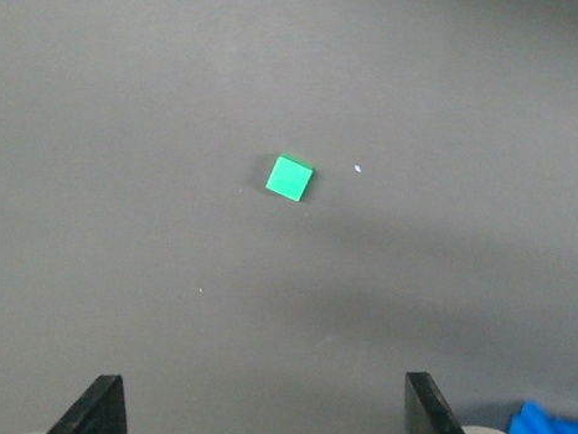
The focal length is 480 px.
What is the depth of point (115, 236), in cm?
53.4
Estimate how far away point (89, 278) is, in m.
0.547
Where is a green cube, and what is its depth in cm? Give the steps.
Pixel: (290, 175)
Edge pixels: (272, 170), (307, 185)
Size in the image = sqrt((307 - 272)^2 + (185 - 170)^2) = 38 px
Real size: about 4.0 cm
Depth = focal length * real size / size in the image = 480 * 4.0 / 38 = 50.5 cm
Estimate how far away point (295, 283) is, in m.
0.542
